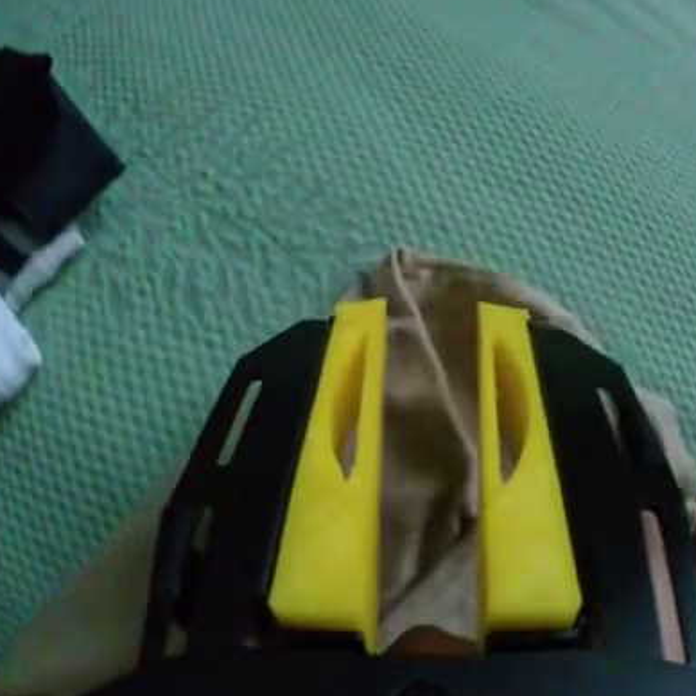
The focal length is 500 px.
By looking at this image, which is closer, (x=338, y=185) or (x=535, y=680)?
(x=535, y=680)

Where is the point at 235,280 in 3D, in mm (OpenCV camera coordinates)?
(-50, -29, 220)

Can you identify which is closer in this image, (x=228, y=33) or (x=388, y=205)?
(x=388, y=205)

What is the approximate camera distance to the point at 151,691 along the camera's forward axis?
5.0 centimetres

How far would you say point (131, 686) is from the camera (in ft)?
0.167

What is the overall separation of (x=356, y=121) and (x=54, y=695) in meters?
0.306

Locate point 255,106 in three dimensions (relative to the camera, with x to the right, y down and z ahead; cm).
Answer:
(-5.2, -12.6, 24.9)

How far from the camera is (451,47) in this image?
0.859 ft

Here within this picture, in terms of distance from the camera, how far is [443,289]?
0.199 meters

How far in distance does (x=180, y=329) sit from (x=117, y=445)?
5.6cm

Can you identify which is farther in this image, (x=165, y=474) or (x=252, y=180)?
(x=252, y=180)

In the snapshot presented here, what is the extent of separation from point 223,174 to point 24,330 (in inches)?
4.56

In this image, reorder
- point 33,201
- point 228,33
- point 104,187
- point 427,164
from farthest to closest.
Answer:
1. point 228,33
2. point 427,164
3. point 104,187
4. point 33,201

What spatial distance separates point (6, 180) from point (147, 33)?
155 mm

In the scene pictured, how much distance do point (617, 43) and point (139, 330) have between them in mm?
337

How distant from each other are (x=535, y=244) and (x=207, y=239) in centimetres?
15.5

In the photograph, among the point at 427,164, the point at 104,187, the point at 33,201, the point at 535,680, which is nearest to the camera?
the point at 535,680

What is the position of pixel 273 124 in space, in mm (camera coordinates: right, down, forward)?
(-41, -114, 245)

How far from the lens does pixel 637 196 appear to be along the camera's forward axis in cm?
23.4

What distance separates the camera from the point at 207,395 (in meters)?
0.207

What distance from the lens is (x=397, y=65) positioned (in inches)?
10.12

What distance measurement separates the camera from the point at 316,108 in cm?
24.8

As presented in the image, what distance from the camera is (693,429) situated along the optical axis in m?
0.199
